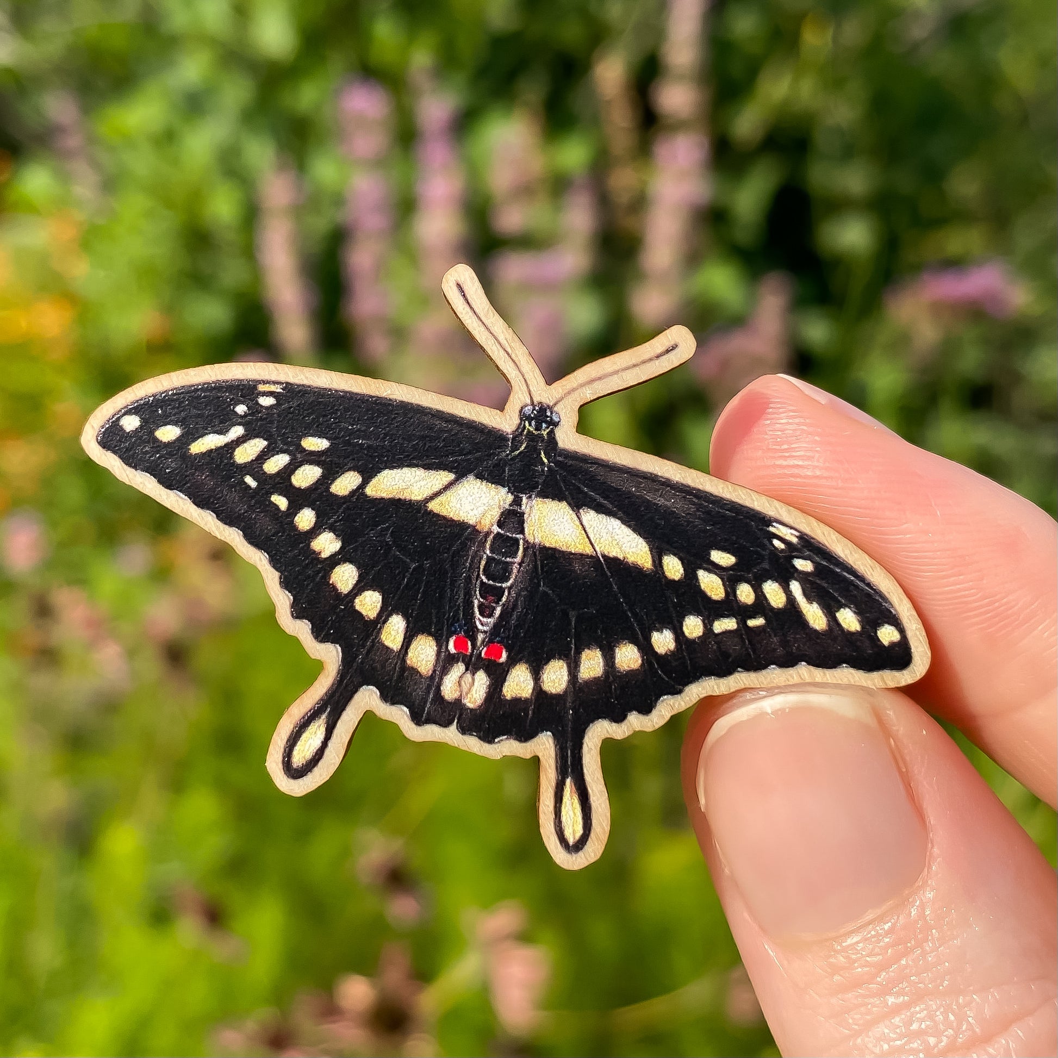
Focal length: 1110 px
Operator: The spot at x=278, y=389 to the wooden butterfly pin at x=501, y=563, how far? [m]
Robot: 0.017 metres
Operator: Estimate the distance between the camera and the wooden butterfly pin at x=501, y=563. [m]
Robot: 0.067 metres
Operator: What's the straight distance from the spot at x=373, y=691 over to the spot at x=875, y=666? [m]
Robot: 0.031 metres
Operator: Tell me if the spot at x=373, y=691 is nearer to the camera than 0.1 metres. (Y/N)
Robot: Y
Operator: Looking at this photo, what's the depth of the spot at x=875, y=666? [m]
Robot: 0.067 metres
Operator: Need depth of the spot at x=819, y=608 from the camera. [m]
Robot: 0.066 metres
